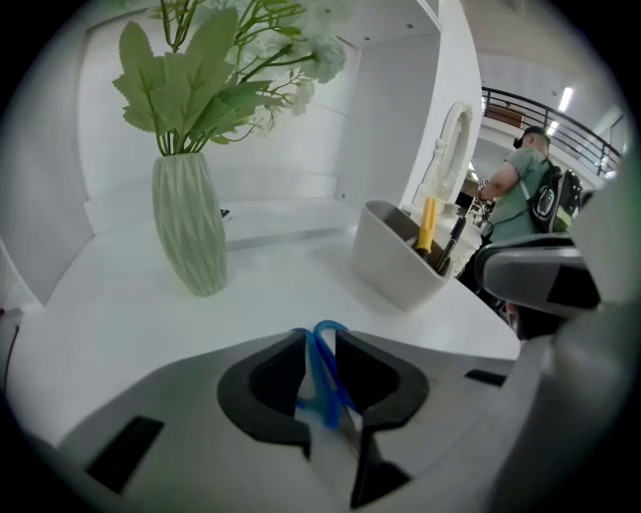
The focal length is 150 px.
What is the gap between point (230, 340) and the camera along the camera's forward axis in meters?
0.108

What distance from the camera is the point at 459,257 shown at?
58.8cm

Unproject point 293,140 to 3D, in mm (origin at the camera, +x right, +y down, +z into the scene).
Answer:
(-67, -299, 332)

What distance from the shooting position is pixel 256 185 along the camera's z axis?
34.3 centimetres

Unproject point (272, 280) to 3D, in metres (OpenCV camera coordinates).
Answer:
(-0.055, 0.027, 0.170)

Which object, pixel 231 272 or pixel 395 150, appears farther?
pixel 395 150

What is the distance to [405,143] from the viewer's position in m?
0.253

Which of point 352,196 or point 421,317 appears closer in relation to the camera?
point 421,317

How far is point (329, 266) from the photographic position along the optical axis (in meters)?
0.207

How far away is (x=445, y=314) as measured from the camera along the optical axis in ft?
0.551

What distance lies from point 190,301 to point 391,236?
21.7 centimetres

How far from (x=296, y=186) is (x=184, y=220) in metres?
0.364

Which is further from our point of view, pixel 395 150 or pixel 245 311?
pixel 395 150

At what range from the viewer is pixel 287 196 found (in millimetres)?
401

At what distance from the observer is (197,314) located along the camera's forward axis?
0.381 ft

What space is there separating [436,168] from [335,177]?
2.478ft

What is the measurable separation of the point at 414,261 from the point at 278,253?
16.7 cm

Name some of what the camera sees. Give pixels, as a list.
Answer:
- backpack (545, 203)
